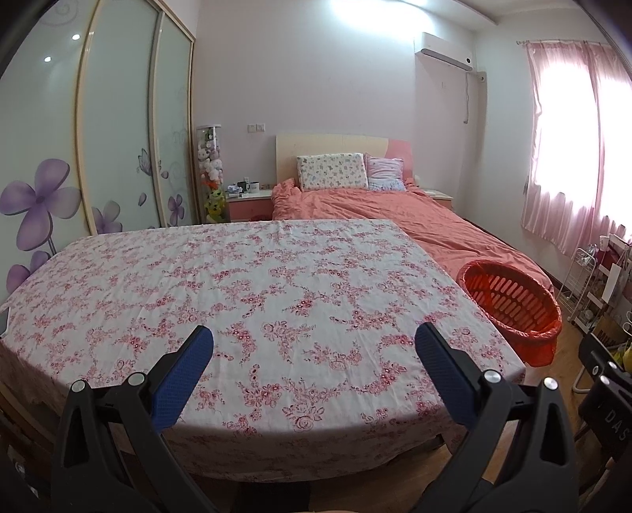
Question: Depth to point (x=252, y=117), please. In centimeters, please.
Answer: 209.9 cm

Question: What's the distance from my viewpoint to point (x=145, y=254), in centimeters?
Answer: 49.6 cm

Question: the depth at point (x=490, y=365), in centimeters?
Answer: 23.4 cm

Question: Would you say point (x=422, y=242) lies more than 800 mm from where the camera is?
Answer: Yes

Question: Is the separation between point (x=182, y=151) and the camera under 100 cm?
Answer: No

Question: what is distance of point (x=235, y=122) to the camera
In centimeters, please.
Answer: 208.9 cm

